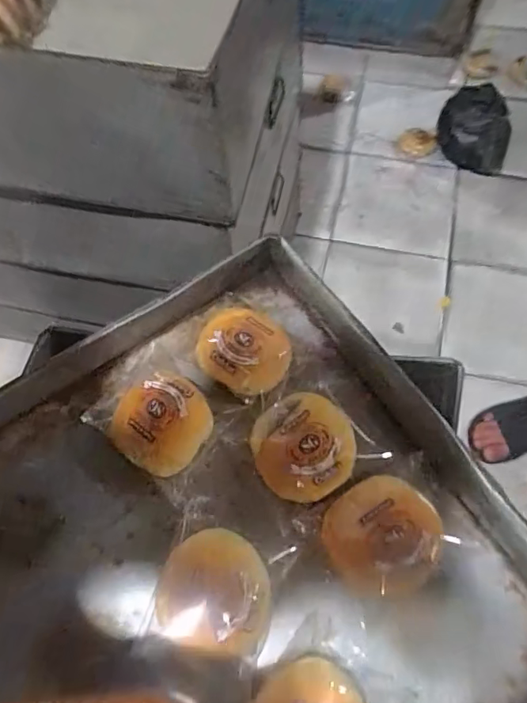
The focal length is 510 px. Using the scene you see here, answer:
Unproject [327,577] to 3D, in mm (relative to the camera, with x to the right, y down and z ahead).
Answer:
(55, 194, 438)

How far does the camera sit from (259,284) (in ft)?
1.832

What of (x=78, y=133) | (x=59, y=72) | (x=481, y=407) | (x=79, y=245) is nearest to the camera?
(x=59, y=72)

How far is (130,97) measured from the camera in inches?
19.77

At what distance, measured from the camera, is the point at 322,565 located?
0.440 metres

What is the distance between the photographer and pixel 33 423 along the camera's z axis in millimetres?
504

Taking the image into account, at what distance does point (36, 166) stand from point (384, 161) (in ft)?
3.416

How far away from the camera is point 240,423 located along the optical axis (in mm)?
488

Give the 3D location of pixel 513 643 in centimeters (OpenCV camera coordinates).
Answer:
(20.6, 24.1, 42.0)

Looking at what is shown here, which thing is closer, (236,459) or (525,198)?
(236,459)

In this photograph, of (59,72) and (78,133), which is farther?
(78,133)

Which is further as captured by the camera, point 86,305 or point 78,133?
point 86,305

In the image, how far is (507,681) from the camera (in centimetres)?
41.0

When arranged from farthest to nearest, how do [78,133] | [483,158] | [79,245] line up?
[483,158] > [79,245] > [78,133]

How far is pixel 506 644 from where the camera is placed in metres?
0.420

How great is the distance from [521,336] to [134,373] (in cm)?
97.3

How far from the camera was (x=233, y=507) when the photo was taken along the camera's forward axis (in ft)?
1.549

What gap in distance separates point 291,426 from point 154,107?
340 millimetres

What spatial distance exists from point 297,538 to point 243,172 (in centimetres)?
39.1

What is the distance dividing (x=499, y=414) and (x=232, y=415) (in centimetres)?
82.7

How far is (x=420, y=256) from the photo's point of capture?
128.0 cm

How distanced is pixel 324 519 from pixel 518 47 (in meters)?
1.590

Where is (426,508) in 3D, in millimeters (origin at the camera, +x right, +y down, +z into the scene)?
(139, 134, 435)
